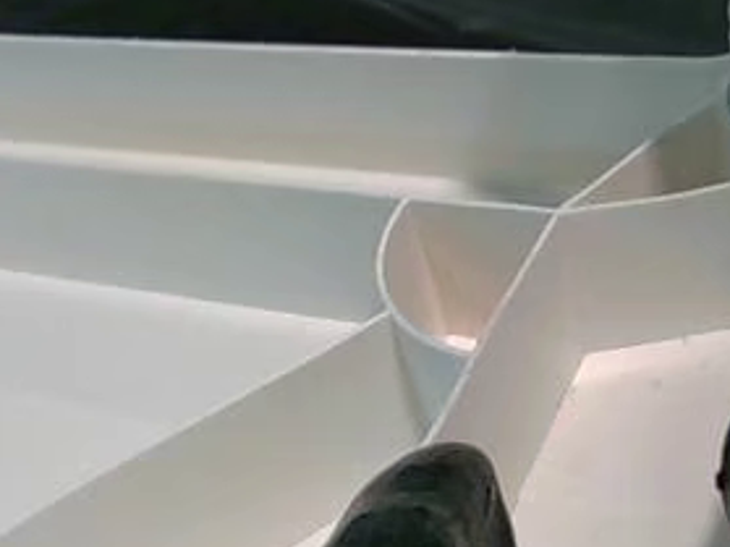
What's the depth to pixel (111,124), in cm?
It's about 28 centimeters away.
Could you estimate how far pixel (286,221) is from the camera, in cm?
21 centimeters, roughly.
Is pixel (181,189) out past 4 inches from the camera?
Yes.
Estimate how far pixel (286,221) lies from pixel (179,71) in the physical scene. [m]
Best guess: 0.07 meters.
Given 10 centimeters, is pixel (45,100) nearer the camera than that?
No.
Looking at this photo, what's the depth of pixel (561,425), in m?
0.18 meters or so.
